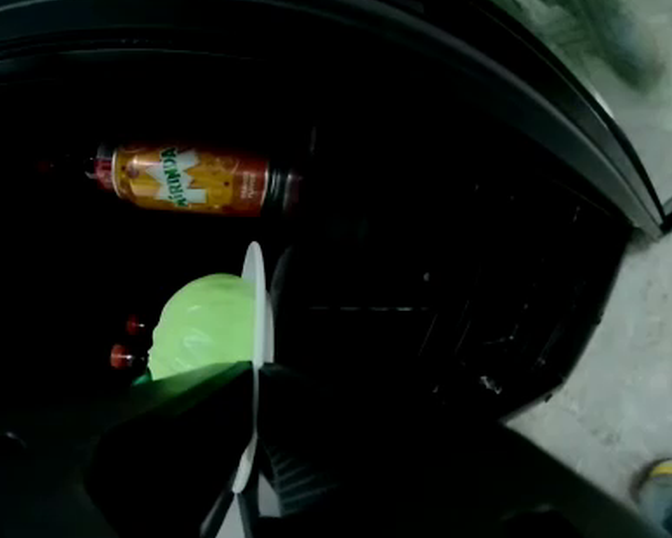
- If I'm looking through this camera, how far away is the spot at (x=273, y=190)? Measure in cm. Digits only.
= 15.1
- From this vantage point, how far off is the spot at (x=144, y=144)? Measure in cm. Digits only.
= 11.5
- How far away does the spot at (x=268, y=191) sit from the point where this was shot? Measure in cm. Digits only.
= 15.1
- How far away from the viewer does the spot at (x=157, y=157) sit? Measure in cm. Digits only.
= 11.8
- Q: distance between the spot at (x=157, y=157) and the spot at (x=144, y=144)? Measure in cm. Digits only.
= 1.2
